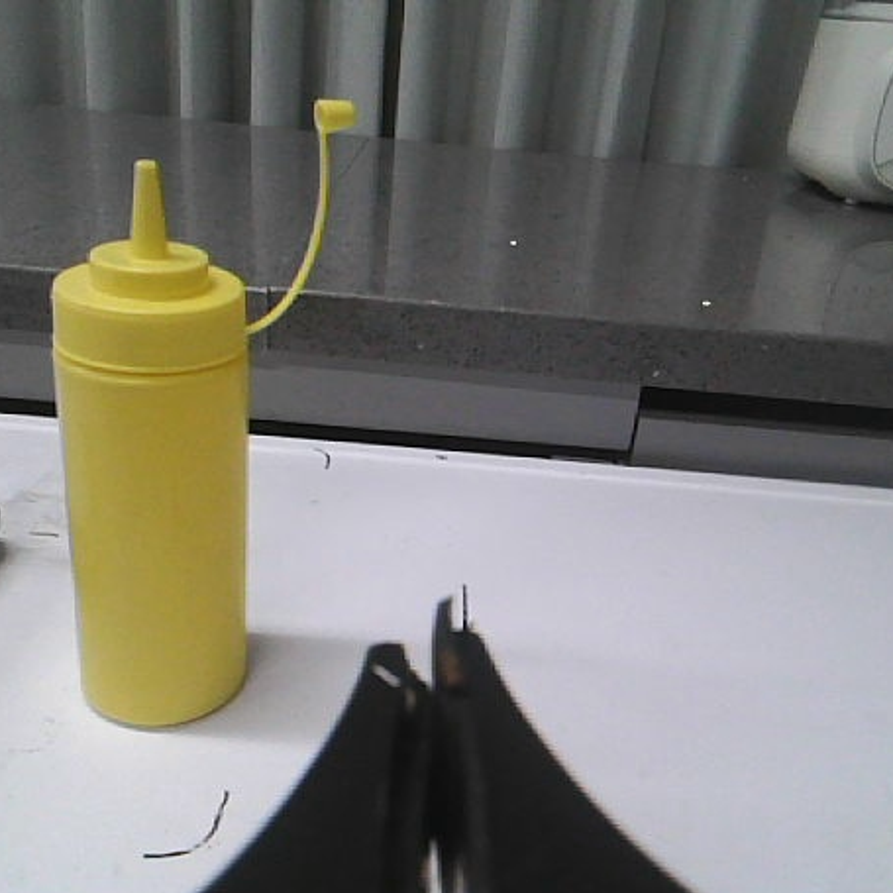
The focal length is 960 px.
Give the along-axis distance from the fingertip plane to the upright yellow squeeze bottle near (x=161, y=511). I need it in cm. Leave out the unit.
19.7

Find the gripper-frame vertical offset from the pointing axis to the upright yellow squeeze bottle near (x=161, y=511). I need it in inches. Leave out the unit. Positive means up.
-2.4

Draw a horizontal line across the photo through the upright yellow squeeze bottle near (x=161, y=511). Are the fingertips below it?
yes

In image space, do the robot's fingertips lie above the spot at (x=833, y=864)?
yes

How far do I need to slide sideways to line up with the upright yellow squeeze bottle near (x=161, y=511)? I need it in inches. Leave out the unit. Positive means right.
-3.4

